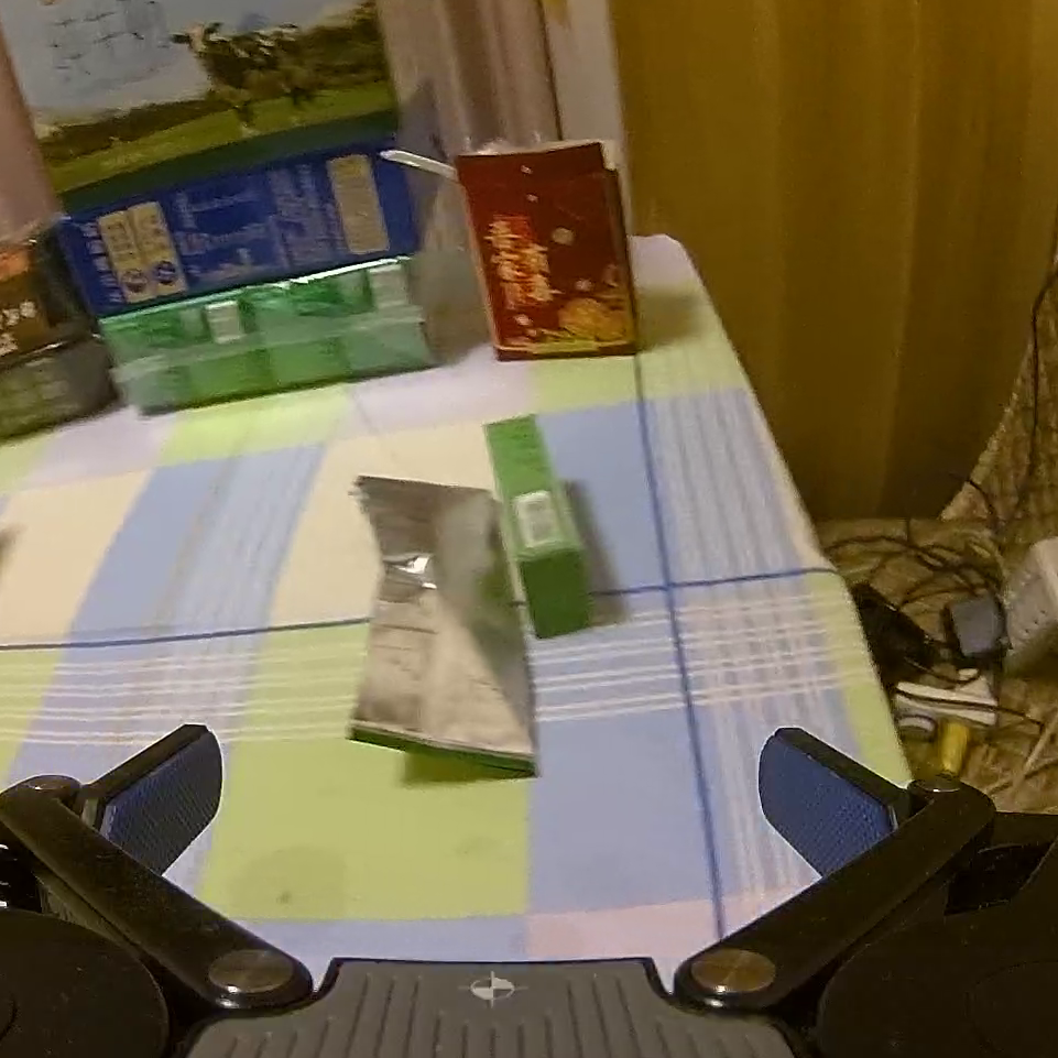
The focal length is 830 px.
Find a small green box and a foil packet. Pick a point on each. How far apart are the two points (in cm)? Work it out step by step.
Small green box: pixel (545, 543), depth: about 38.0 cm
Foil packet: pixel (447, 672), depth: about 35.8 cm
Offset across the image: about 7.1 cm
Depth offset = 38.0 - 35.8 = 2.2 cm
Total distance = sqrt(offset across the image^2 + depth offset^2) = sqrt(7.1^2 + 2.2^2) = 7.4 cm
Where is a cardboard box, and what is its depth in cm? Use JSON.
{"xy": [203, 31], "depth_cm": 44.5}
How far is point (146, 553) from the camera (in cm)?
52.0
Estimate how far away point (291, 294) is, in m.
0.581
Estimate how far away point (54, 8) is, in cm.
42.4
